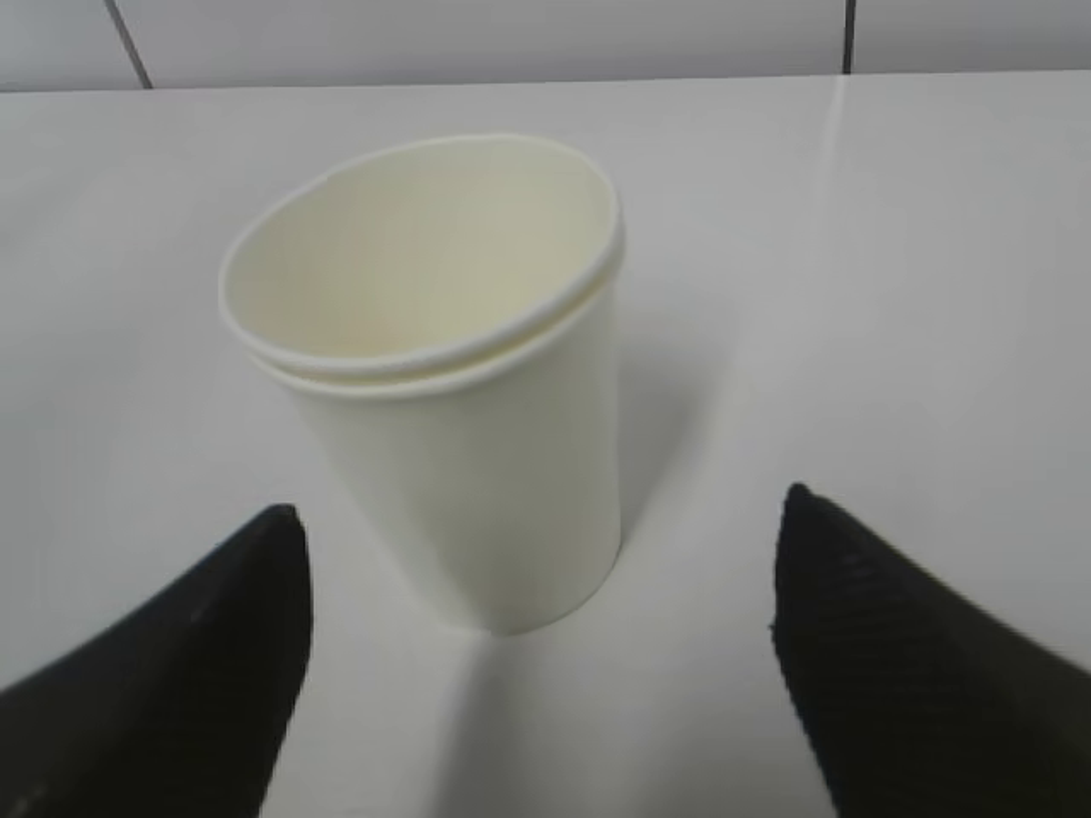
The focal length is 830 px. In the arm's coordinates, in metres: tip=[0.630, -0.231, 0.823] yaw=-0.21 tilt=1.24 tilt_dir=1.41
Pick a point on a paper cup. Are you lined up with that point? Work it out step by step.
Paper cup: pixel (447, 384)
Spot straight below the gripper: (582, 743)
Gap right in the picture: about -0.013 m
Gap up in the picture: about 0.023 m
Picture right, in the arm's axes = (cos(yaw), sin(yaw)) = (cos(-0.21), sin(-0.21)) = (0.978, -0.208)
Picture up, in the arm's axes = (-sin(yaw), cos(yaw)) = (0.208, 0.978)
Move = gap right * picture right + gap up * picture up = -0.013 * (0.978, -0.208) + 0.023 * (0.208, 0.978) = (-0.008, 0.025) m
Target = tip + move = (0.630, -0.231) + (-0.008, 0.025) = (0.622, -0.206) m
Distance to move = sqrt((-0.008)^2 + 0.025^2) = 0.026 m
Lined up (within 0.02 m)? 0.026 >= 0.02, so no
